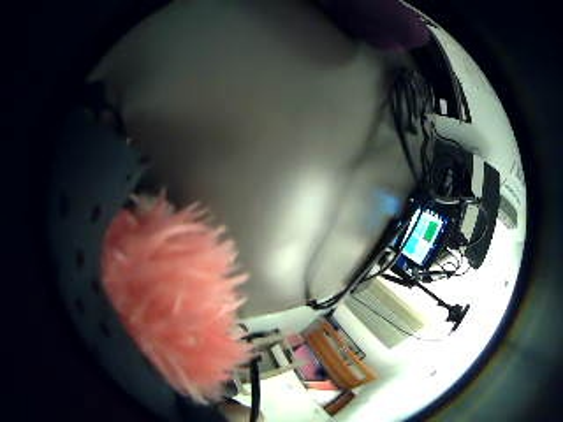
Camera distance of the spot at (384, 229)? Reply in plain English.
Answer:
The spot at (384, 229) lies at roughly 17.2 cm from the camera.
From this vantage point, how far off is the spot at (345, 245)? Reply in plain English.
Answer:
The estimated depth of the spot at (345, 245) from the camera is 13.8 cm.
Give me the difference in range between the spot at (278, 303) and the spot at (240, 87), the first being farther. Reply in plain English.
Answer:
Relative to the spot at (240, 87), the spot at (278, 303) is further back by 8.3 cm.
Determine the distance from the spot at (278, 303) to the spot at (240, 87). Reply in plain English.
Answer:
As the crow flies, the spot at (278, 303) to the spot at (240, 87) is 19.3 cm.
How far is the spot at (384, 229) to the spot at (345, 245)? Reply in plain English.
Answer:
The direct distance between the spot at (384, 229) and the spot at (345, 245) works out to 9.1 cm.
